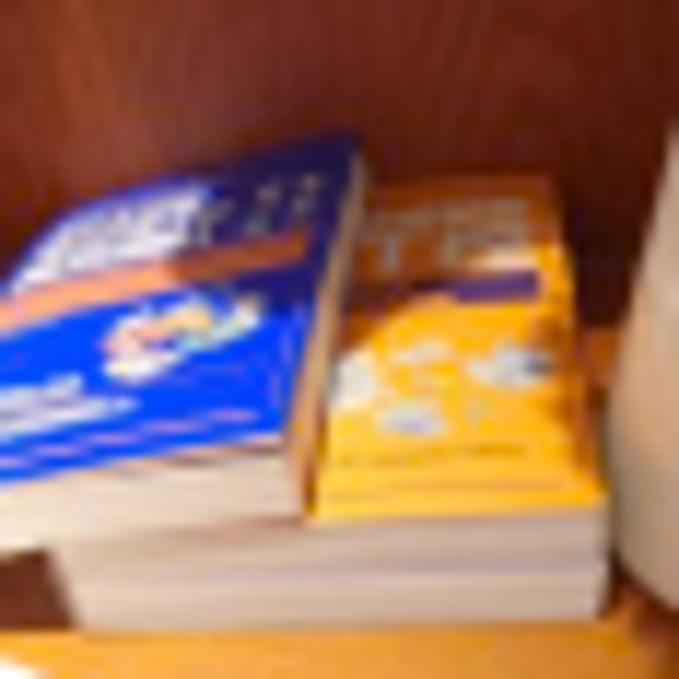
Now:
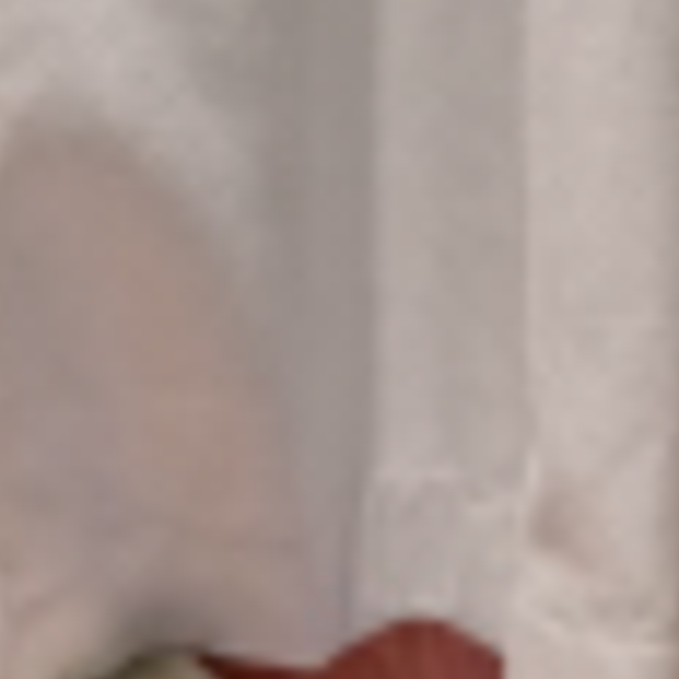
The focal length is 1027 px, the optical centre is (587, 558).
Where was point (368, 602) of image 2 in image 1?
out of view
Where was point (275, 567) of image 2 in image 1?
out of view
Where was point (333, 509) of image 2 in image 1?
out of view
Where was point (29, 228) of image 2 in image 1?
out of view
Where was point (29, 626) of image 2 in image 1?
out of view
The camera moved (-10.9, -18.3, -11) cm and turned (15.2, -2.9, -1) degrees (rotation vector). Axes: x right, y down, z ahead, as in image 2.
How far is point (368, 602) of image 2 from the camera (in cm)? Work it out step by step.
In image 1: out of view, so can't triangulate
Depth: about 45.3 cm
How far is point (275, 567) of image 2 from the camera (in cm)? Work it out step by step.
In image 1: out of view, so can't triangulate
Depth: about 39.9 cm
